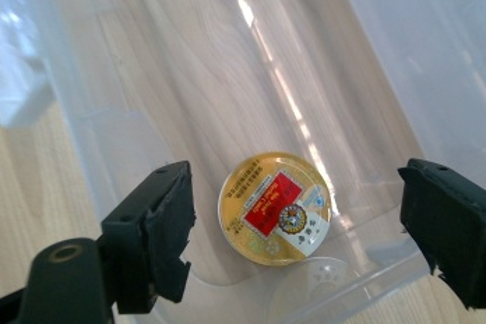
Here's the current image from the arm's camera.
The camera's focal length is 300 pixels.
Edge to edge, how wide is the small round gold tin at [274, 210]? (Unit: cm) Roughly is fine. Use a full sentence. The small round gold tin at [274, 210] measures 7cm across.
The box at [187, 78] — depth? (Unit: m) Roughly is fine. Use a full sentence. Along the camera's viewing axis, the box at [187, 78] is 0.22m out.
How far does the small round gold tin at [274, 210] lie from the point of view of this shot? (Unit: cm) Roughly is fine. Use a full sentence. The distance between the lens and the small round gold tin at [274, 210] is 19cm.
